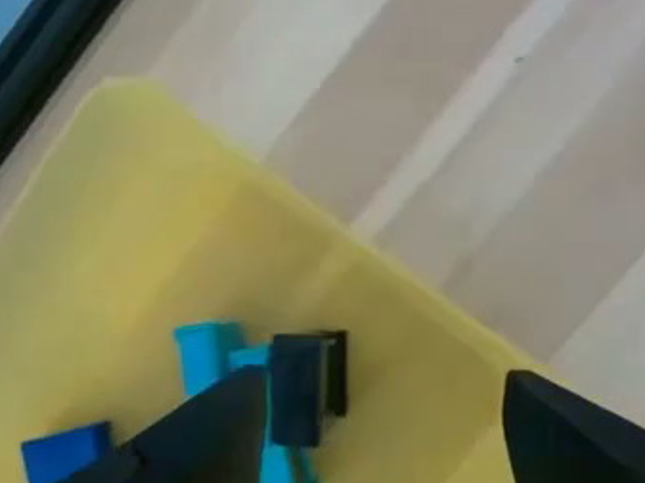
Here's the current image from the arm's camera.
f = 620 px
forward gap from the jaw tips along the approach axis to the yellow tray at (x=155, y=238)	0.164 m
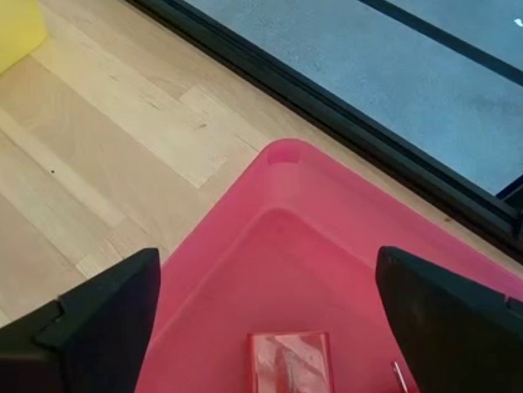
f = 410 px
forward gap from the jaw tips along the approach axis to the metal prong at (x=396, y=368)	0.092 m
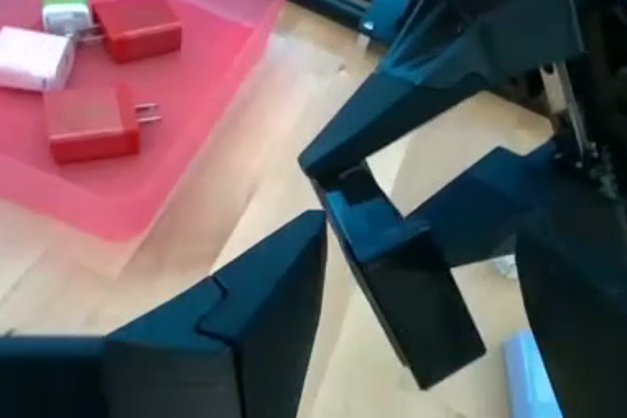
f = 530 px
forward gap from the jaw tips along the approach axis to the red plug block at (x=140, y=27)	0.325 m
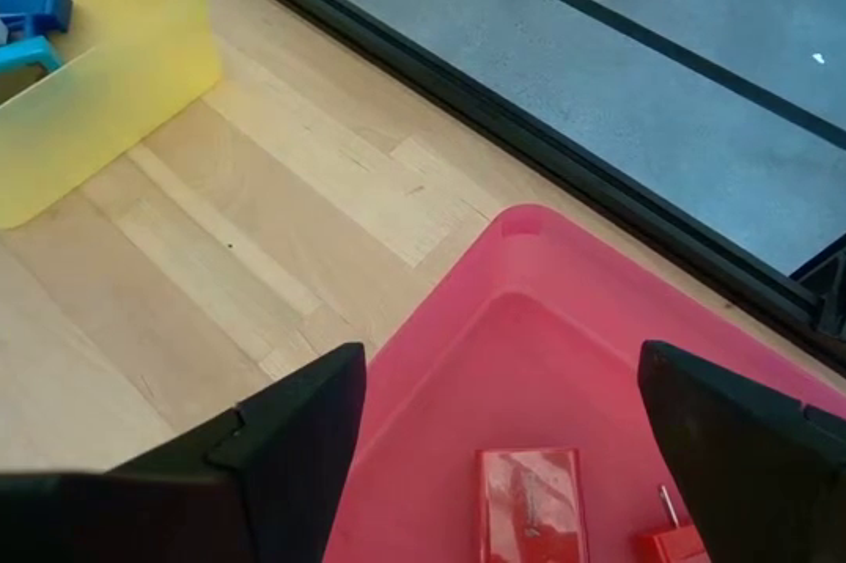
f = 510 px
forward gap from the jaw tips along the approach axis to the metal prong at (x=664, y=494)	0.092 m
